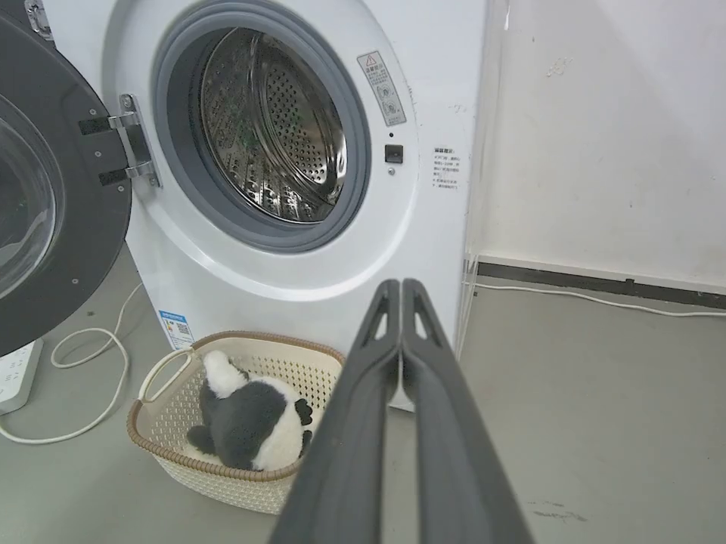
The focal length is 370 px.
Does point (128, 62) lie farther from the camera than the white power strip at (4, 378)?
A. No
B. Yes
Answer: A
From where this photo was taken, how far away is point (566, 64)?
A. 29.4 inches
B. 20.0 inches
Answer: A
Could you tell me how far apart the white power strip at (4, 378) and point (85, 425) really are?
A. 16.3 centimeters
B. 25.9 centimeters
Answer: B
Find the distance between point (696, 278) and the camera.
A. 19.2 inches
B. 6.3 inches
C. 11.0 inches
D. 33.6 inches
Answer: D
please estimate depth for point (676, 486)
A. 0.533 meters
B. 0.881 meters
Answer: A
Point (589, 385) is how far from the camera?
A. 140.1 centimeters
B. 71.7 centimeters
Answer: B
